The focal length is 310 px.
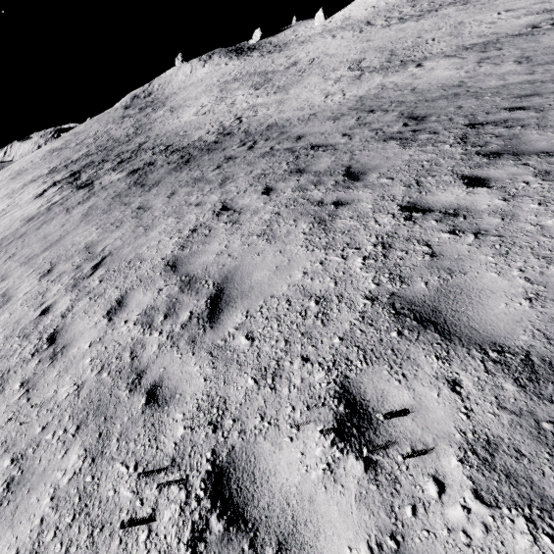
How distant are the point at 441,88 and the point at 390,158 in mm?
7484

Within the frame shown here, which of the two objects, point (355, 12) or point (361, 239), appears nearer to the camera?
point (361, 239)

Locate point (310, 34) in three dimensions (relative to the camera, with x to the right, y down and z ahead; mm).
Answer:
(5359, -39332, 49284)

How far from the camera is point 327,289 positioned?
144 inches

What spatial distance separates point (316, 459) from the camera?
2.25 m

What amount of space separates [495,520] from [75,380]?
4186 mm

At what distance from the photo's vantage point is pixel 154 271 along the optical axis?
18.4ft

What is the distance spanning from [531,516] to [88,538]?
283 cm

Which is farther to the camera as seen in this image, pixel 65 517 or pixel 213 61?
pixel 213 61

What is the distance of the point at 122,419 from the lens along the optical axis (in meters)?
3.12

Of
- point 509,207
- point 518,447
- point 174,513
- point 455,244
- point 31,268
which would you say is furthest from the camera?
point 31,268

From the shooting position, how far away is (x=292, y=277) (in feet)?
13.4

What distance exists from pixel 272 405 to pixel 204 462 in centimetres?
67

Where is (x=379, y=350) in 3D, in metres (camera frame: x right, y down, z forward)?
(0.89, 0.63, 2.79)

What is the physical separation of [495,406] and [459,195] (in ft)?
10.8

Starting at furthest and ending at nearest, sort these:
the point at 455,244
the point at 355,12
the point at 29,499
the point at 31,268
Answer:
the point at 355,12, the point at 31,268, the point at 455,244, the point at 29,499

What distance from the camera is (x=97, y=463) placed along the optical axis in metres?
2.81

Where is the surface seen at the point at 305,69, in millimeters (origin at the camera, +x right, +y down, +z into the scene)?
(2753, -20393, 29900)

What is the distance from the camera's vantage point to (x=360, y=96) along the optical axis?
15.4 metres

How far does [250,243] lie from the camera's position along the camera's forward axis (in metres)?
5.26

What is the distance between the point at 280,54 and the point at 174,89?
2344 cm

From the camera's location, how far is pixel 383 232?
429 cm

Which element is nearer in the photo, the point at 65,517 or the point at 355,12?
the point at 65,517
